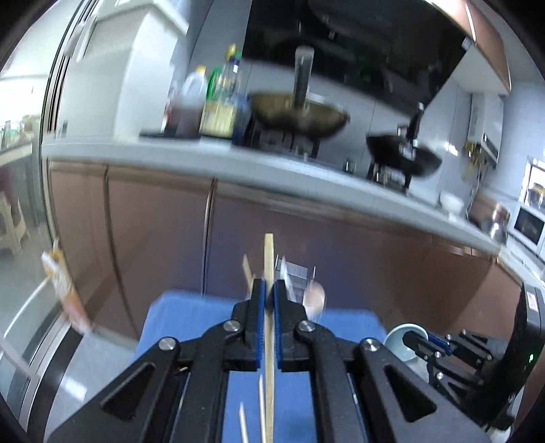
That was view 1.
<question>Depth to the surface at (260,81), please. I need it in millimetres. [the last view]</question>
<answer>About 732 mm</answer>
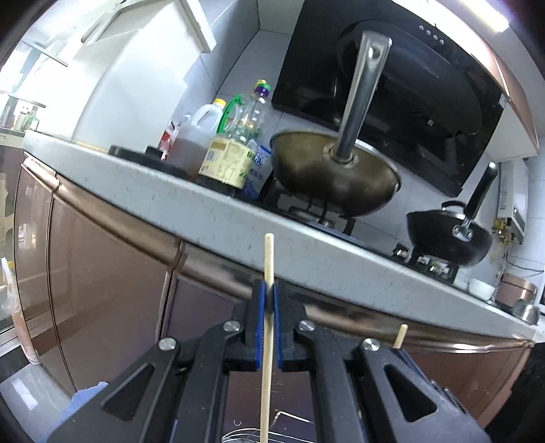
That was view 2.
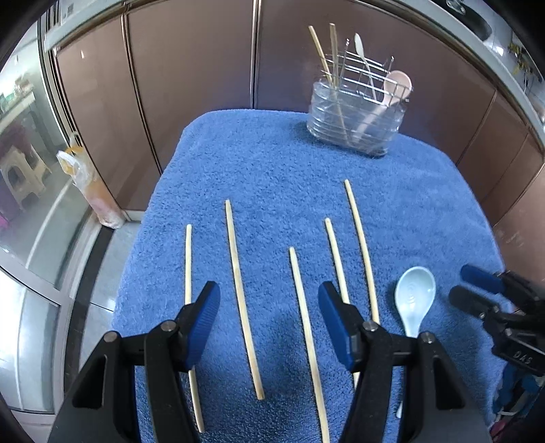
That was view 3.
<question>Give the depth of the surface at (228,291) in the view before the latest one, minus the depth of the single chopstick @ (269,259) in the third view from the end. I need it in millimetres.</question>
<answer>52 mm</answer>
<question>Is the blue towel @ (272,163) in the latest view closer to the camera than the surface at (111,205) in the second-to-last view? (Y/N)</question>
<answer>N</answer>
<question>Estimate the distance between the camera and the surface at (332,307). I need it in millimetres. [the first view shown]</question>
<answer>About 518 mm</answer>
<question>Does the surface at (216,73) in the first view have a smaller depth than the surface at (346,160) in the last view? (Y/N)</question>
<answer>N</answer>
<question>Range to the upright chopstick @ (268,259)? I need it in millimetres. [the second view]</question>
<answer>About 125 mm</answer>
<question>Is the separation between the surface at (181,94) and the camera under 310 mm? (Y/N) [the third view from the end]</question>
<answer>N</answer>
